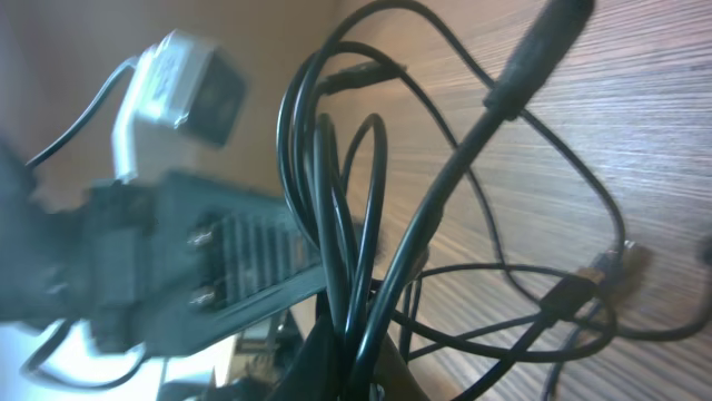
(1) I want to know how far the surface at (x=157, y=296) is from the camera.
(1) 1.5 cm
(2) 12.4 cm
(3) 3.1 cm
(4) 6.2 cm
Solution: 2
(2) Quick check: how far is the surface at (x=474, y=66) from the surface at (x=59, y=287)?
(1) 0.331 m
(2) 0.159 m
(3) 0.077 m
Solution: 1
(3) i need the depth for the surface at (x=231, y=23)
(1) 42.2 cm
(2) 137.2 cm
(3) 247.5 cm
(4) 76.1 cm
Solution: 4
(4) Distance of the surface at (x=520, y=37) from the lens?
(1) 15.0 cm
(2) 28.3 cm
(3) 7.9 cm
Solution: 2
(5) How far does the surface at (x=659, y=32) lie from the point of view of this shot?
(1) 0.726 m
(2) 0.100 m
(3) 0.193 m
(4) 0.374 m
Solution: 3
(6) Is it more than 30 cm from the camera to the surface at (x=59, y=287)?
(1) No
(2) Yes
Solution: 1
